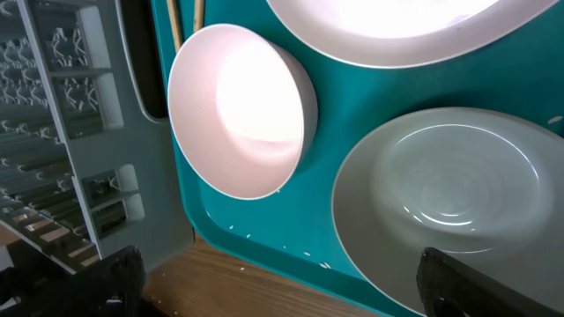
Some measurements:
Prompt: the teal tray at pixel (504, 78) less than 6.3 cm from the end effector fingertips
A) No B) Yes
Response: A) No

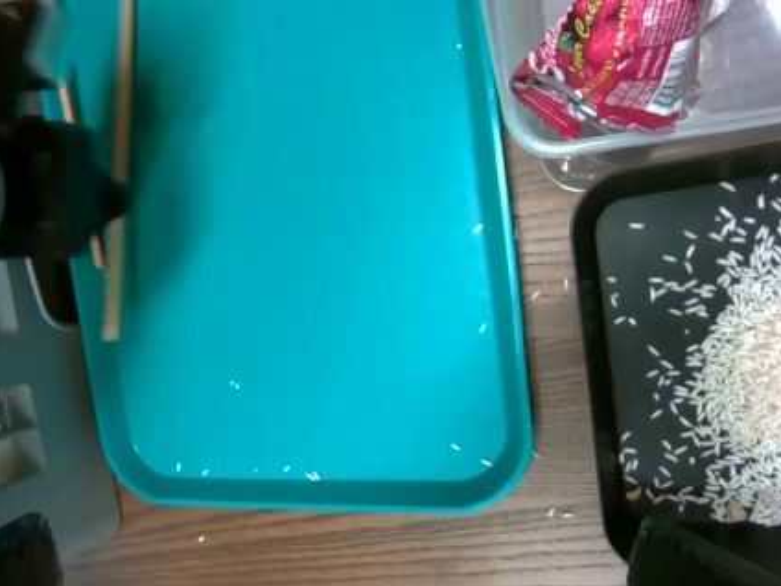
Prompt: the red-and-white wrapper less than 40 cm from the end effector fingertips
A) No B) Yes
Response: B) Yes

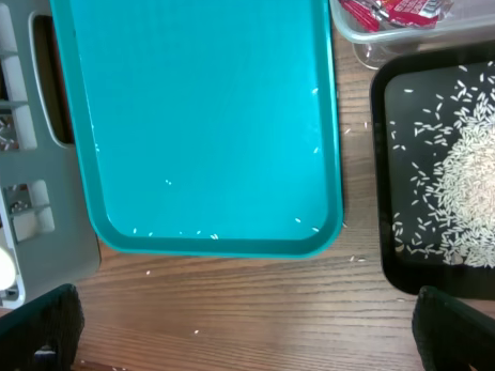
Prompt: the teal tray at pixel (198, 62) less than 40 cm from the end effector fingertips
A) No B) Yes
Response: B) Yes

